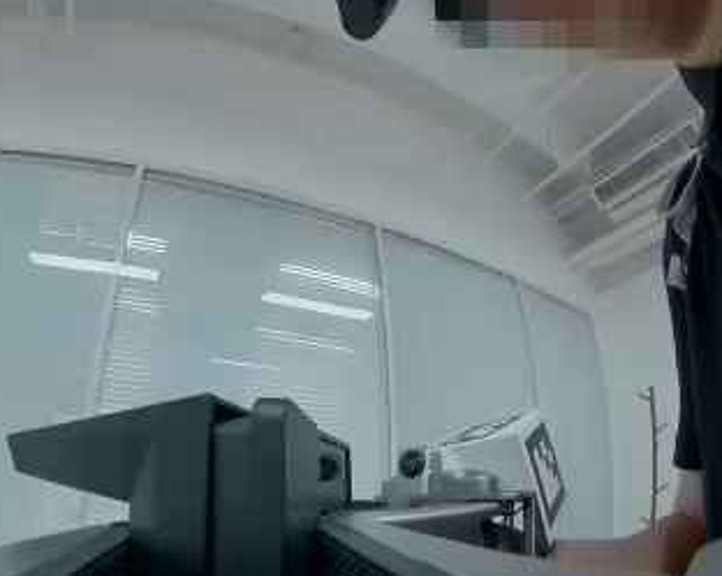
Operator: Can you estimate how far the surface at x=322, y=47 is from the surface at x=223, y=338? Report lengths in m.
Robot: approx 1.871m
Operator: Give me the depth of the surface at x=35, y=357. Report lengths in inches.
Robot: It's 28.0in away.
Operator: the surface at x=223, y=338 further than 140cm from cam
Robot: No
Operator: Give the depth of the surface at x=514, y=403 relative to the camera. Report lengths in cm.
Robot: It's 179.6cm away.
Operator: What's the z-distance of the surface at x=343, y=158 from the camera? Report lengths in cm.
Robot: 180.4cm, roughly.
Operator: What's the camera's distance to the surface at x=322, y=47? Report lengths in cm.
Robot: Estimated at 199.0cm.
